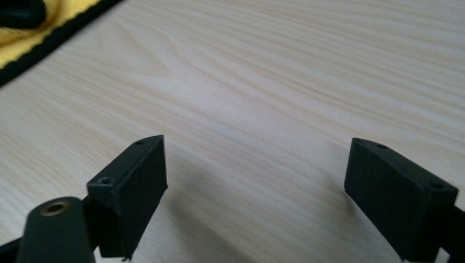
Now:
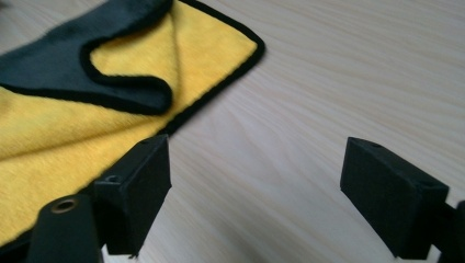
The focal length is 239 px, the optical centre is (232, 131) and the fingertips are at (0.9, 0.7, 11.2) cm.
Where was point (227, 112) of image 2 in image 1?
[115, 24]
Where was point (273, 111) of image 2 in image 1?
[164, 17]
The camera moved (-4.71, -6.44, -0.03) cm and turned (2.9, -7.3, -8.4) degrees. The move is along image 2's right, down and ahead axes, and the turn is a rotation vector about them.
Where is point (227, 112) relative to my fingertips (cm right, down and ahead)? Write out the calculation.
Match in image 1: (115, 24)
Lens distortion: small
With the camera's turn undone = (115, 24) rotated by (-2.9, 7.3, 8.4) degrees = (167, 30)
Shift in y = 30 - 112 = -82 px
Pixels from centre = 30 - 131 = -101 px
Depth = (focal length · move down - pixels from centre · move ahead) / shift = (239 · (-6.44) - (-101) · (-0.03)) / (-82) = (-1539.16 - 3.03) / (-82) = -1542.19 / (-82) = 18.8 cm
Right of the camera = (x - centre x) · depth / focal length = (227 - 232) · 18.8 / 239 = -0.4 cm
Down from the camera = (y - centre y) · depth / focal length = (112 - 131) · 18.8 / 239 = -1.5 cm
From the fingertips = (right, down, depth) - fingertips = (-0.4, -1.5, 18.8) - (0.9, 0.7, 11.2) = (-1.3, -2.2, 7.6) cm
Would the fingertips close on that exact spot? no
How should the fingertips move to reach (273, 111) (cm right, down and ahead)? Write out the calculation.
Match in image 1: (164, 17)
Lens distortion: small
With the camera's turn undone = (164, 17) rotated by (-2.9, 7.3, 8.4) degrees = (213, 28)
Shift in y = 28 - 111 = -83 px
Pixels from centre = 28 - 131 = -103 px
Depth = (focal length · move down - pixels from centre · move ahead) / shift = (239 · (-6.44) - (-103) · (-0.03)) / (-83) = (-1539.16 - 3.09) / (-83) = -1542.25 / (-83) = 18.6 cm
Right of the camera = (x - centre x) · depth / focal length = (273 - 232) · 18.6 / 239 = 3.2 cm
Down from the camera = (y - centre y) · depth / focal length = (111 - 131) · 18.6 / 239 = -1.6 cm
From the fingertips = (right, down, depth) - fingertips = (3.2, -1.6, 18.6) - (0.9, 0.7, 11.2) = (2.3, -2.3, 7.4) cm
Would the fingertips close on that exact spot? no
